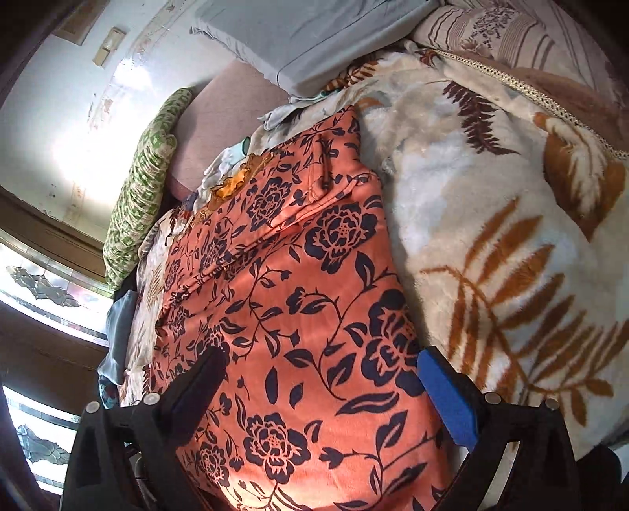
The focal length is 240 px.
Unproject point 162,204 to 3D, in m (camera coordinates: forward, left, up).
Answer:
(0.654, 0.521, 0.235)

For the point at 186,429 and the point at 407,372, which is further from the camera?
the point at 407,372

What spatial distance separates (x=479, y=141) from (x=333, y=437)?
272mm

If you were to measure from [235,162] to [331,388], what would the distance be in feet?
1.721

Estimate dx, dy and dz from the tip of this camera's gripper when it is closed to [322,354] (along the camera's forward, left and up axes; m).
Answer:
(0.057, -0.002, -0.027)

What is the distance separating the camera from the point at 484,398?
0.062 meters

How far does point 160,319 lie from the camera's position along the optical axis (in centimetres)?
42.2

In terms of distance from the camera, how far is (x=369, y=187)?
214 mm

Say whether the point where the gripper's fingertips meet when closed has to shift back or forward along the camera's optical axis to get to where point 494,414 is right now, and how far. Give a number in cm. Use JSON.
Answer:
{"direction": "back", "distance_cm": 7.7}

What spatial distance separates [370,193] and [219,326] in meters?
0.227

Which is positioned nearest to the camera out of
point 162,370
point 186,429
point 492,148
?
point 186,429

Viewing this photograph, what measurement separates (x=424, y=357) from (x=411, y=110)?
286 millimetres

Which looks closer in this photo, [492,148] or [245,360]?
[492,148]

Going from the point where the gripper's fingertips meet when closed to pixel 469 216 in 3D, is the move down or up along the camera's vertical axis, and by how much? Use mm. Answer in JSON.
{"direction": "up", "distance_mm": 72}

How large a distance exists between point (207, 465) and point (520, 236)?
390 millimetres

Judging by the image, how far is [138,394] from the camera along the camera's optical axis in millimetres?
414

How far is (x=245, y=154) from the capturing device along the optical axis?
47.7 centimetres

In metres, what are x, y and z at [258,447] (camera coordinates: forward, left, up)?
(0.188, 0.061, -0.169)

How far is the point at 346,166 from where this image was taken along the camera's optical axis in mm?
242

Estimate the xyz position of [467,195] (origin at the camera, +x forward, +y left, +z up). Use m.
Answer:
(0.128, -0.095, 0.051)

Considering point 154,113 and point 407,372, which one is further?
point 154,113

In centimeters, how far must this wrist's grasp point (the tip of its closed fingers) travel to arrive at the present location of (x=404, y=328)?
6.1

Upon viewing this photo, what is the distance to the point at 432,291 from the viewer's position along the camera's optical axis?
15.2 cm

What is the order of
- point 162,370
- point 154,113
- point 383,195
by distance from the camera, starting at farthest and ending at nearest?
point 154,113
point 162,370
point 383,195

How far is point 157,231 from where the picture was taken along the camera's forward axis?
2.207ft

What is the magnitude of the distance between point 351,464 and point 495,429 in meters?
0.132

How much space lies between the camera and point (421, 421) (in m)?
0.121
